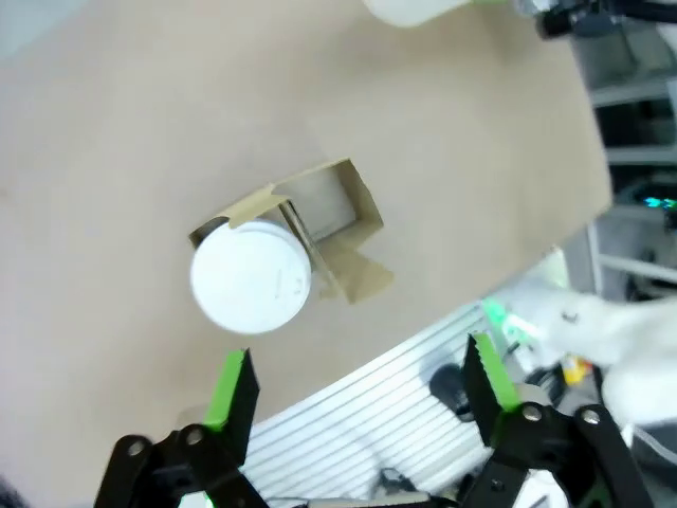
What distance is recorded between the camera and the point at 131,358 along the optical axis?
42.6 cm

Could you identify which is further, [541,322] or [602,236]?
[602,236]

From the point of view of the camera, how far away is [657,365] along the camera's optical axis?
0.41 meters

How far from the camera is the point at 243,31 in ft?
1.32

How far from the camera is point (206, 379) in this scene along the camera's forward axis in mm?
457

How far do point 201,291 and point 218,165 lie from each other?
20.1 centimetres

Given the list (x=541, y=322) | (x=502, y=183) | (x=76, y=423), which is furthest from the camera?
(x=541, y=322)

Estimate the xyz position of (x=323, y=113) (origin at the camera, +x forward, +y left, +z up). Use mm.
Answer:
(447, 19, 178)

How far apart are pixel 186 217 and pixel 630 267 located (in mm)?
2143

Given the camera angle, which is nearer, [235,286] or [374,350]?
[235,286]

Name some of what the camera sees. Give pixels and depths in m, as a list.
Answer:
- carrier (345, 228): 0.475 m
- seated cup (251, 277): 0.282 m

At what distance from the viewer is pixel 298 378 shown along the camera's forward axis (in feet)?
1.61

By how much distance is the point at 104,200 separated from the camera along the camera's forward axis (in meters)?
0.39

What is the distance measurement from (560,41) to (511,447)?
721mm

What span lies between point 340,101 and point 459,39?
0.709 feet

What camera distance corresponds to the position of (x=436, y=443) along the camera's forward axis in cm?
75.3

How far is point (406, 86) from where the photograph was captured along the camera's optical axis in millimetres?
468

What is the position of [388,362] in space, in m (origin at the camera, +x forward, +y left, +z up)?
(0.689, -0.093, -0.190)
